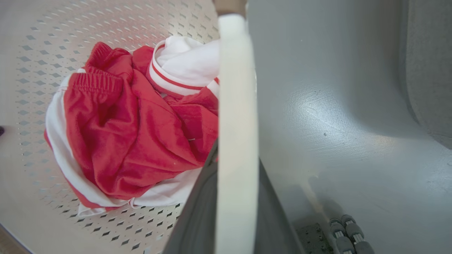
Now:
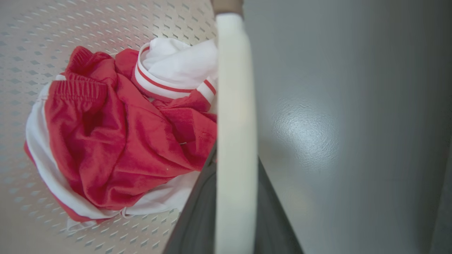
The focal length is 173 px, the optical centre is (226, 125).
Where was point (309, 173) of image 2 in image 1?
[337, 18]
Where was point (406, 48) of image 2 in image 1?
out of view
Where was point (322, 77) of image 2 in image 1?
out of view
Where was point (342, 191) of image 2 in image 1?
[359, 25]
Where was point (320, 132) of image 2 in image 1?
out of view
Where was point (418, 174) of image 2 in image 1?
[406, 7]
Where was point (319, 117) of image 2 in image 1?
out of view
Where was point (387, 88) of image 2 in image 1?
out of view
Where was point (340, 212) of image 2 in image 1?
[359, 40]
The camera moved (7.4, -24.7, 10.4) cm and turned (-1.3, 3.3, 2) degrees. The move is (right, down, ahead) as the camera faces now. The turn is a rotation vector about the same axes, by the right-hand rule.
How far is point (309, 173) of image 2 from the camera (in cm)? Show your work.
Same point in image 1: (337, 18)
Lens distortion: small
Without the rotation = (337, 18) rotated by (1.3, -3.3, -2) degrees = (321, 13)
Parallax in y = 13 - 173 = -160 px
Pixels from centre = 13 - 125 = -112 px
Depth = (focal length * move down - pixels from centre * move ahead) / parallax = (173 * (-24.7) - (-112) * 10.4) / (-160) = (-4273.1 - (-1164.8)) / (-160) = -3108.3 / (-160) = 19.4 cm
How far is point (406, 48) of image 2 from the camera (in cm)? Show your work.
Same point in image 1: out of view, so can't triangulate
Depth by eye ~ 15.4 cm
